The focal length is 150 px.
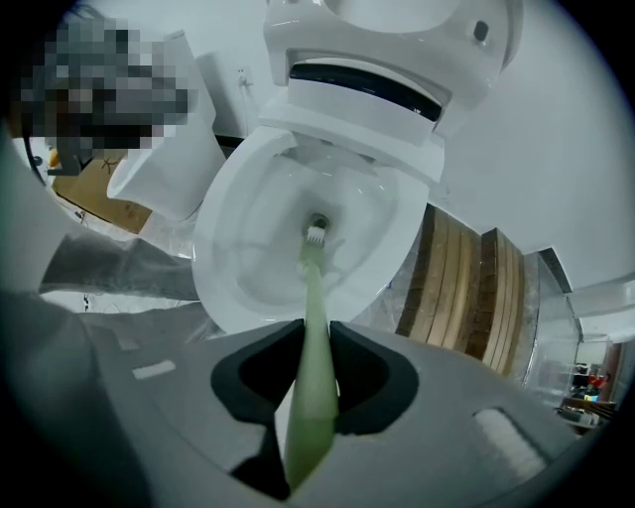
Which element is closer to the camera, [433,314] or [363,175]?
[363,175]

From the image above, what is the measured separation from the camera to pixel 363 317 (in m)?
0.560

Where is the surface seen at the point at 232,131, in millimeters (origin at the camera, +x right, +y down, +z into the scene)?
(-491, -692, 668)

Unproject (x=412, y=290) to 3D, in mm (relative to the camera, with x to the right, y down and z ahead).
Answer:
(393, 165, 552)

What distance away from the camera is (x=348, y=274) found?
204 millimetres

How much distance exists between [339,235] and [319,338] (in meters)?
0.326

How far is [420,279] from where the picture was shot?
0.534m

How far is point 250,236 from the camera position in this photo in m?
0.345

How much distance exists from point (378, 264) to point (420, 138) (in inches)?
9.81

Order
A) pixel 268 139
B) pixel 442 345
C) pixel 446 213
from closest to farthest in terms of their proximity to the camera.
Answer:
pixel 268 139, pixel 442 345, pixel 446 213

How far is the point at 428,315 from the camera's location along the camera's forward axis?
45.9 centimetres

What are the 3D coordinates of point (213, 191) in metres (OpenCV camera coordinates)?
(-0.191, -0.108, 0.235)

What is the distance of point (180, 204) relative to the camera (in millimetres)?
568

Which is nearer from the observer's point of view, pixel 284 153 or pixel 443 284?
pixel 284 153

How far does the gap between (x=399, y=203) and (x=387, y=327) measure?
0.526 m

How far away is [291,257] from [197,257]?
24.1 centimetres

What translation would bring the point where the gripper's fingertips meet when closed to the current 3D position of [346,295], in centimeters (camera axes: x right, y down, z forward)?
(4.6, 0.6, 8.4)

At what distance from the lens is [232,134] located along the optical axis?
2.271 feet

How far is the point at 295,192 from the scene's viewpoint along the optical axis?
40.6cm

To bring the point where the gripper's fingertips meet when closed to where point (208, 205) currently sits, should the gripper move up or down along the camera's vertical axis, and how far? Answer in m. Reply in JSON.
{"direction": "up", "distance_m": 0.132}

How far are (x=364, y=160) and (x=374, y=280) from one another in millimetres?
279

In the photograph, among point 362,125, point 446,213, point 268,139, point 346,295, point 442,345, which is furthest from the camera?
point 446,213

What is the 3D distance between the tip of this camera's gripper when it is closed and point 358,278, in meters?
0.112

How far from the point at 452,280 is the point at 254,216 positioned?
76.3cm

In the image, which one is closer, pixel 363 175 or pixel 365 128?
pixel 365 128

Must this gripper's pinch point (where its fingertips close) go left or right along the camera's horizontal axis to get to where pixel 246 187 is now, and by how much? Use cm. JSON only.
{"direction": "left", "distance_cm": 14.6}

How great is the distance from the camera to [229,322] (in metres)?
0.179
